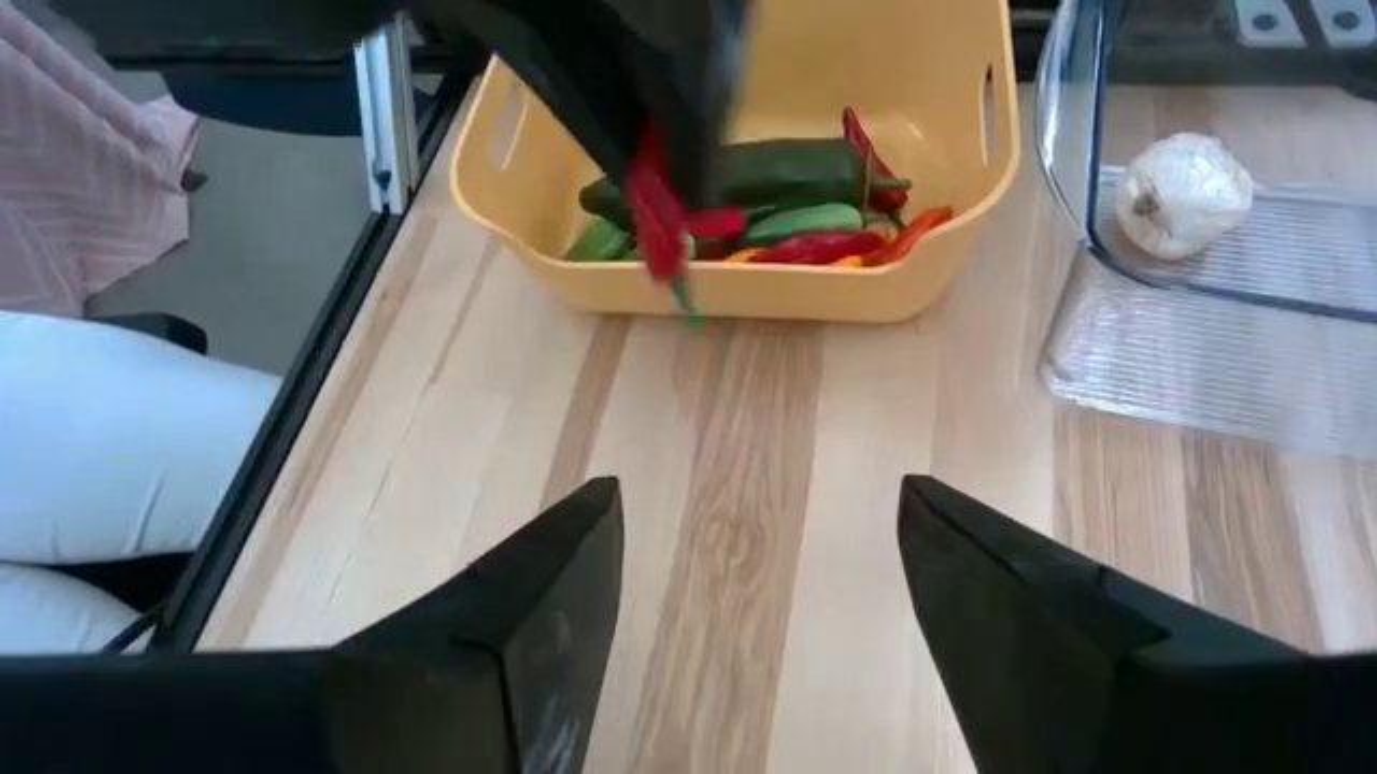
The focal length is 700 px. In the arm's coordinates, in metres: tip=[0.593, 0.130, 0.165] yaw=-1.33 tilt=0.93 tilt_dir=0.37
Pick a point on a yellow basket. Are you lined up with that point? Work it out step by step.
Yellow basket: pixel (906, 61)
Going straight down, the gripper lands at: (802, 683)
Offset right in the picture ≈ 0.069 m
Offset up in the picture ≈ 0.255 m
Picture right, in the arm's axes = (cos(yaw), sin(yaw)) = (cos(-1.33), sin(-1.33)) = (0.238, -0.971)
Picture up, in the arm's axes = (-sin(yaw), cos(yaw)) = (0.971, 0.238)
Move = offset right · picture right + offset up · picture up = 0.069 · (0.238, -0.971) + 0.255 · (0.971, 0.238) = (0.264, -0.006) m
Target = tip + move = (0.593, 0.130) + (0.264, -0.006) = (0.857, 0.124) m
Length of the move = √(0.264² + (-0.006)²) = 0.264 m
Lined up (within 0.02 m)? 0.264 ≥ 0.02, so no
